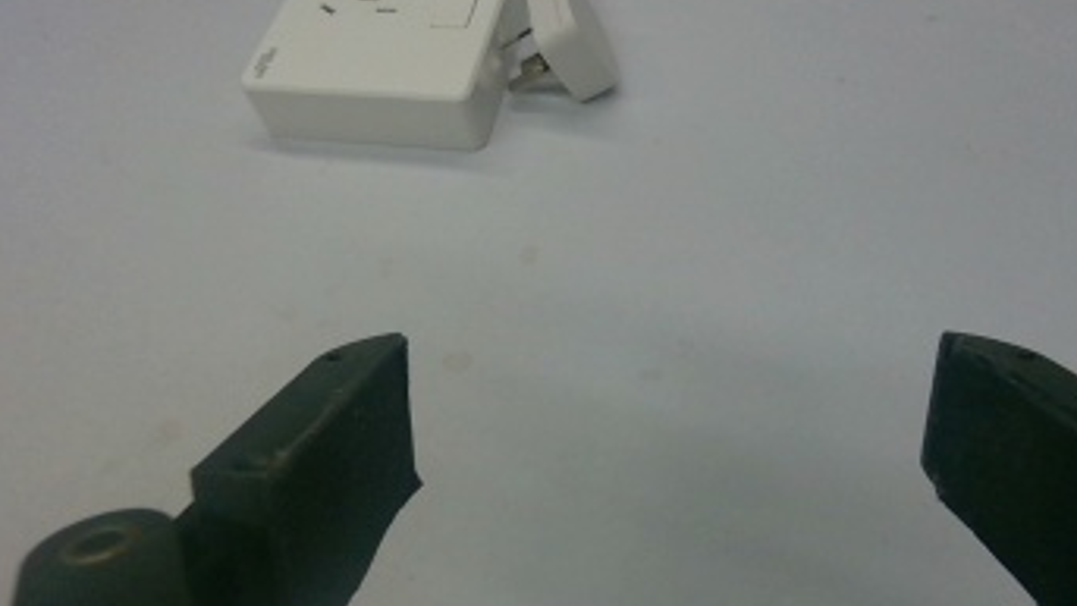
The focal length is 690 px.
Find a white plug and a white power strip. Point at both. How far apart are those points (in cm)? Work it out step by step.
White plug: pixel (576, 58), depth ≈ 23.5 cm
White power strip: pixel (378, 70), depth ≈ 23.9 cm
Gap across the image ≈ 7.0 cm
Depth gap = 23.9 − 23.5 = 0.4 cm
Straight-line distance = √(gap across the image² + depth gap²) = √(7.0² + 0.4²) = 7.0 cm
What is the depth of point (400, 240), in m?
0.23
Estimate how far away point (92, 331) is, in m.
0.22
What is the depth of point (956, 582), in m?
0.17
